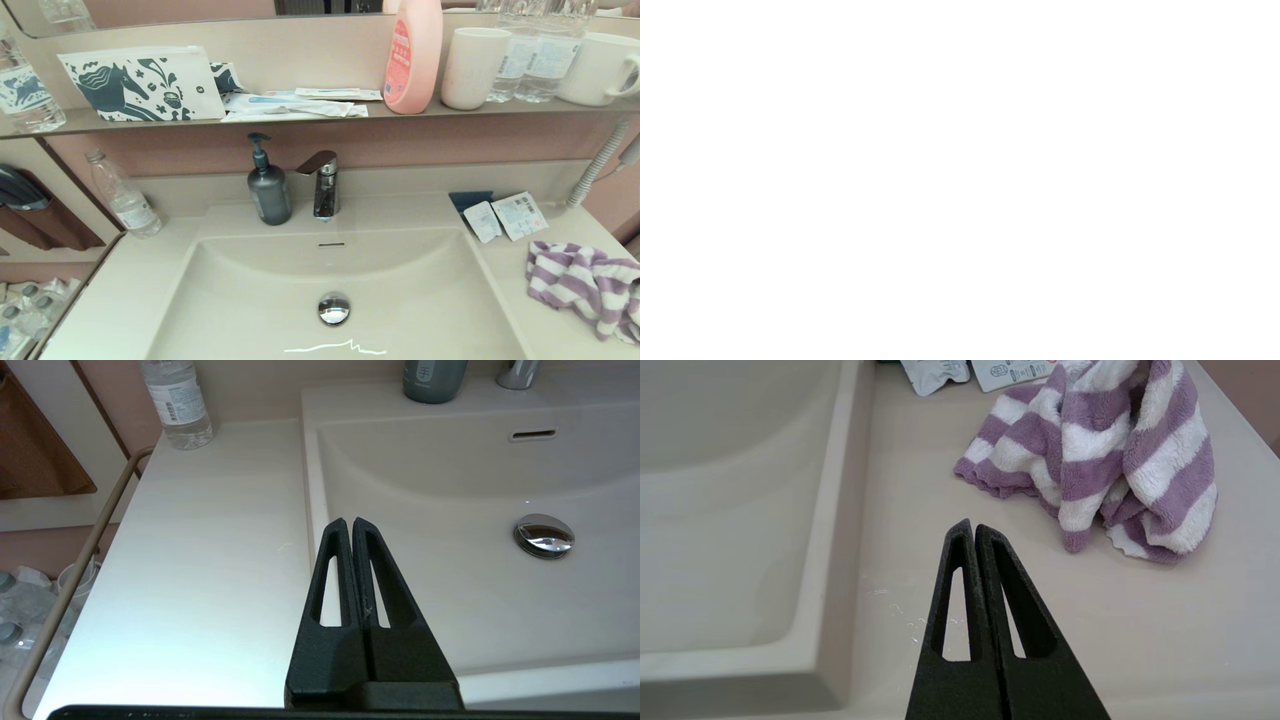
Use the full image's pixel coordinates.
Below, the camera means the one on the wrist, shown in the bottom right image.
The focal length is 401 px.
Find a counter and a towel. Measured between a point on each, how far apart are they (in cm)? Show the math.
Counter: pixel (1202, 618), depth ≈ 26.6 cm
Towel: pixel (1095, 444), depth ≈ 26.6 cm
Offset across the image ≈ 13.7 cm
Depth offset = 26.6 - 26.6 = 0.0 cm
Total distance = sqrt(offset across the image^2 + depth offset^2) = sqrt(13.7^2 + 0.0^2) = 13.7 cm
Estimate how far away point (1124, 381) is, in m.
0.250
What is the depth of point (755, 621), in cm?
30.4
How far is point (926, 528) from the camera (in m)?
0.323
